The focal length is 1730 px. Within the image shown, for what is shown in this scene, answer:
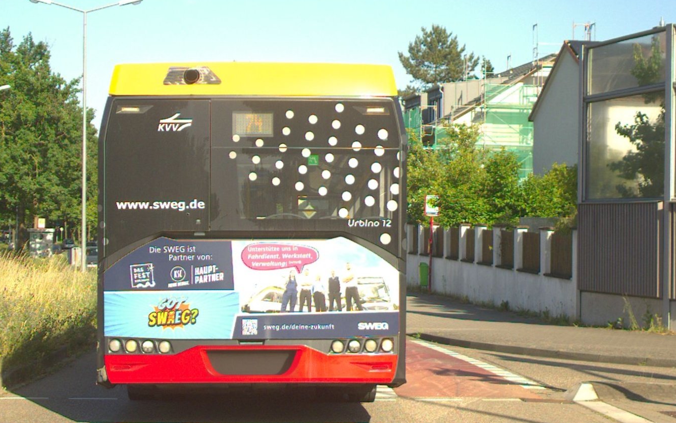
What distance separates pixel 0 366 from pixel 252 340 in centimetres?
648

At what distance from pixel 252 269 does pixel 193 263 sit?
47 centimetres

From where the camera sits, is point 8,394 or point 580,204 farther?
point 580,204

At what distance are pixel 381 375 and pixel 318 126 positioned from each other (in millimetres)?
2020

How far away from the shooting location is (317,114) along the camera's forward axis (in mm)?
13687

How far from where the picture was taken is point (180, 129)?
13.8 meters

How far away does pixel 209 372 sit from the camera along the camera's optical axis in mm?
13689

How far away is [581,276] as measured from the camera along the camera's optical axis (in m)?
36.5

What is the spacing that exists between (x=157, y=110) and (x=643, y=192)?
807 inches

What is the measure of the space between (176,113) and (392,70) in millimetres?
1772

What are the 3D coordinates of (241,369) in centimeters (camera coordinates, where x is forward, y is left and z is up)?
(1377, 77, -125)

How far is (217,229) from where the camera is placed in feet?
45.0

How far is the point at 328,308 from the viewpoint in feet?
45.1

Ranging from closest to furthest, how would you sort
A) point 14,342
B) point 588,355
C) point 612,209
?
point 14,342 < point 588,355 < point 612,209

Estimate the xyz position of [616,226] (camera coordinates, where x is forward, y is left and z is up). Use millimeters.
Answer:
(33512, -5380, -280)

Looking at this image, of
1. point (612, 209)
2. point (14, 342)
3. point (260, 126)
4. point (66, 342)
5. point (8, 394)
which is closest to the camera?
point (260, 126)

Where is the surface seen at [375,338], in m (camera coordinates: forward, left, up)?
(13.77, -0.30, -1.00)

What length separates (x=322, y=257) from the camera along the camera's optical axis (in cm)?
1374

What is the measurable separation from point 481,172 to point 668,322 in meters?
18.5

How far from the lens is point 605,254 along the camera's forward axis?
3403cm

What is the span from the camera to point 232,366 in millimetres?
13651

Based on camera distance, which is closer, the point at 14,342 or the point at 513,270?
the point at 14,342
